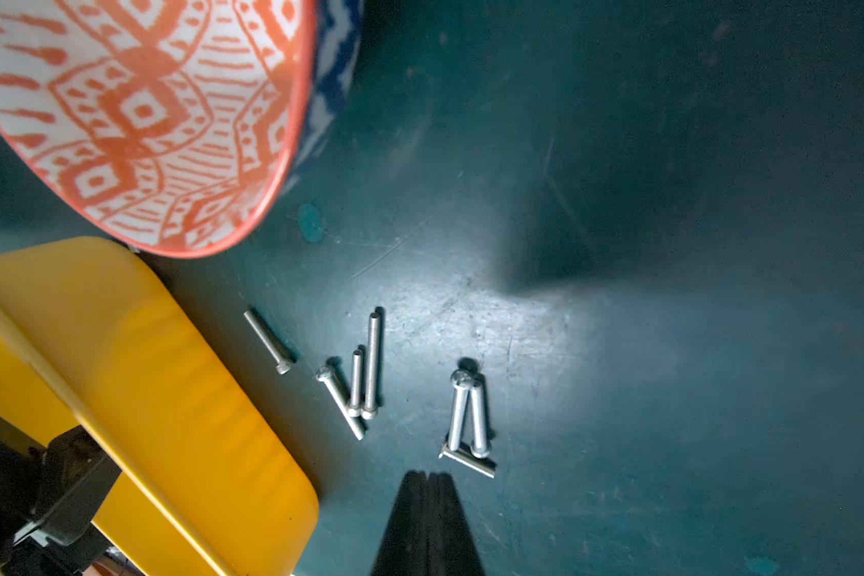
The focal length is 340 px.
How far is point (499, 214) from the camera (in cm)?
10.9
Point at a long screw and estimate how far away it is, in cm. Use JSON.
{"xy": [462, 378], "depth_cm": 13.6}
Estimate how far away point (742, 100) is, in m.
0.078
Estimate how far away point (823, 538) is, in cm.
11.2
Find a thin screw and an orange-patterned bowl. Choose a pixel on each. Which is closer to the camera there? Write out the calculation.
Thin screw: at (254, 321), depth ≈ 17.7 cm
Orange-patterned bowl: at (162, 107), depth ≈ 10.6 cm
Depths: 10.6 < 17.7
Closer: orange-patterned bowl
